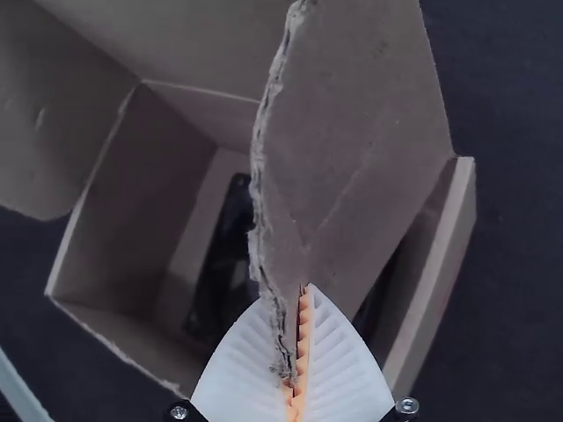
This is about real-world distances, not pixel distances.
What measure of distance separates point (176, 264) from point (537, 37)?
0.298 m

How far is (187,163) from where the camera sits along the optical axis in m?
0.302

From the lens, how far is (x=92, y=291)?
25.2cm

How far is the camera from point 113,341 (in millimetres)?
207

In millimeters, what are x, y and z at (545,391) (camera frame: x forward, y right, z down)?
(208, 138, 91)

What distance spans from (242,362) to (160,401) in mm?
197

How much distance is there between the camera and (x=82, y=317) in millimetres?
220

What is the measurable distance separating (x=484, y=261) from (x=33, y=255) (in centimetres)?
35.0

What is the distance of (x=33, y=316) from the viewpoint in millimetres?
345

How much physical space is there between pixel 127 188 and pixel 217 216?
0.220 feet

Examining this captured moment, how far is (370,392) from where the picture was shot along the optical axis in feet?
0.355

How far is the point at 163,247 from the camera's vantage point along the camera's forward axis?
302mm

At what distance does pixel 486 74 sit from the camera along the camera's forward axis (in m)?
0.280

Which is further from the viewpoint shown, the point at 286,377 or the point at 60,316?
the point at 60,316

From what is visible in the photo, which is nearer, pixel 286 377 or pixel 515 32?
pixel 286 377

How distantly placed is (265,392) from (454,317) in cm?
16.1

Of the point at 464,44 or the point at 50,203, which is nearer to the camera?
the point at 50,203

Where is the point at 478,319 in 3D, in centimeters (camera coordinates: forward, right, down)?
(23.6, 10.1, 5.2)

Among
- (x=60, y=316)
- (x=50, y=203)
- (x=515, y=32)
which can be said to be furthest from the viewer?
(x=60, y=316)

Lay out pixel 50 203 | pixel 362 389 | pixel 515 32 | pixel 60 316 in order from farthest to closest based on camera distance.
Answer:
pixel 60 316, pixel 515 32, pixel 50 203, pixel 362 389

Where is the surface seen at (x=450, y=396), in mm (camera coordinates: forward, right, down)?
(228, 86, 92)

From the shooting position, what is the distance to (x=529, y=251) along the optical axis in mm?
238

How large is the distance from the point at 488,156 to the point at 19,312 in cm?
38.3
